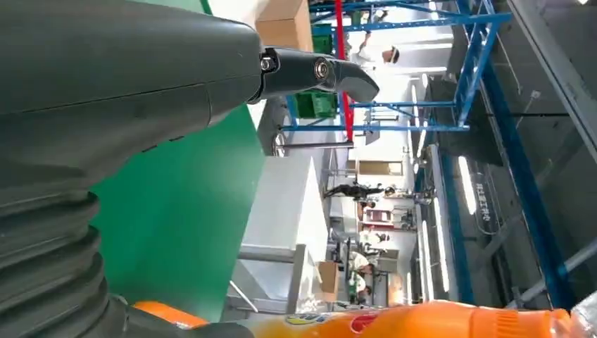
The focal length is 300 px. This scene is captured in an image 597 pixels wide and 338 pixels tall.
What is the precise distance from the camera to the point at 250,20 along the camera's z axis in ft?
2.75
